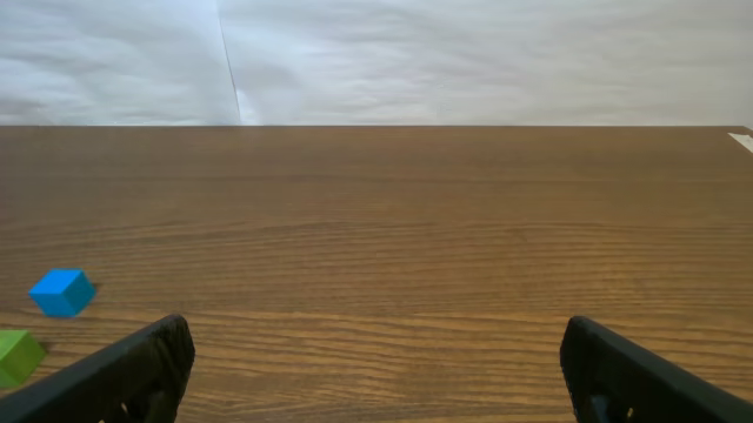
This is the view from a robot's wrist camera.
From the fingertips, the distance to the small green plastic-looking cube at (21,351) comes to 0.288 m.
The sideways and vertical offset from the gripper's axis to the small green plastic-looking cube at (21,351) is 0.237 m to the left and 0.127 m down.
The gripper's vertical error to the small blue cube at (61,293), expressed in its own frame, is 0.118 m down.
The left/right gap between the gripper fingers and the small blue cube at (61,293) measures 0.244 m to the left.
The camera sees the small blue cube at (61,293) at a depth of 0.294 m.
